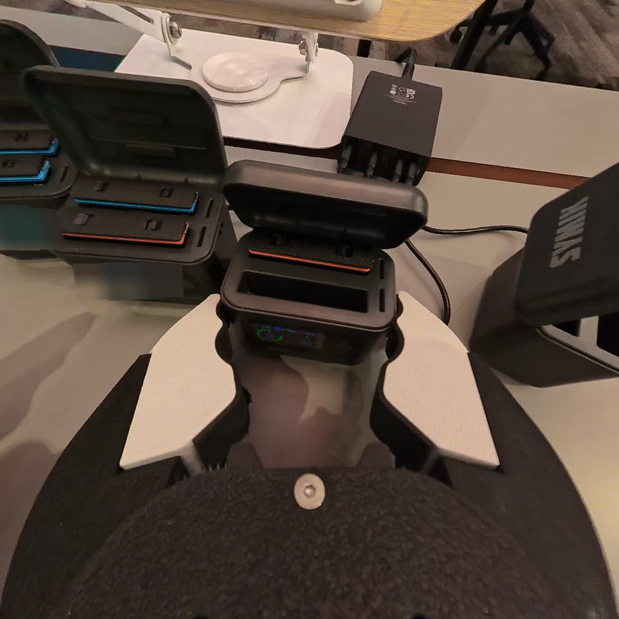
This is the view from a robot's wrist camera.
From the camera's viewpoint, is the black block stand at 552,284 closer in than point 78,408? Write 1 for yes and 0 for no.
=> 1
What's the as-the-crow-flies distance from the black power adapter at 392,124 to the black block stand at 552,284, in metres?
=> 0.173
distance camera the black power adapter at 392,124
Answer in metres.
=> 0.205
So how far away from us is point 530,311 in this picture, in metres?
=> 0.110
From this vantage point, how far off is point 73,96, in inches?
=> 4.2
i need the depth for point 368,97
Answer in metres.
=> 0.218
